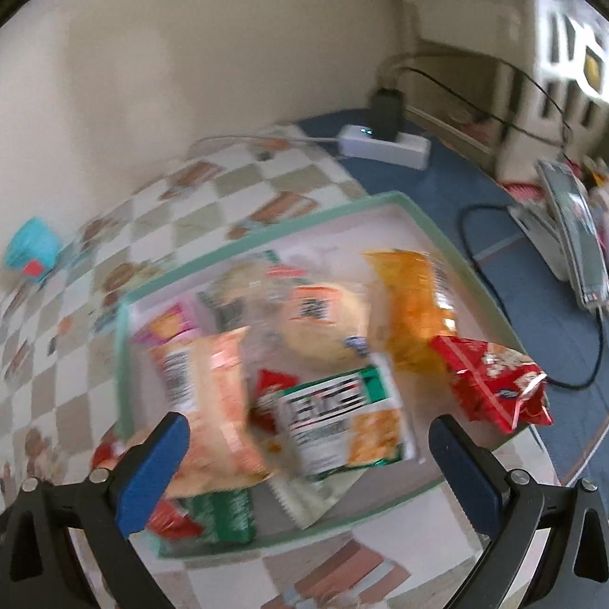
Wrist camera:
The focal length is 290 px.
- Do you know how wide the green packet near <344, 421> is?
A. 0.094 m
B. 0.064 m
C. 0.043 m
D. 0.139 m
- B. 0.064 m
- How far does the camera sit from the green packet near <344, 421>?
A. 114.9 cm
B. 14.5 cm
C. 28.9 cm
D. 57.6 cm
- B. 14.5 cm
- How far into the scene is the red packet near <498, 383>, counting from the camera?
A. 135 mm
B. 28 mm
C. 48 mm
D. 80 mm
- A. 135 mm
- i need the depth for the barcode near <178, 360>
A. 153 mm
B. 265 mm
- A. 153 mm
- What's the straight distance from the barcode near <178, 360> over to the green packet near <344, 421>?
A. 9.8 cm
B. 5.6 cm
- A. 9.8 cm
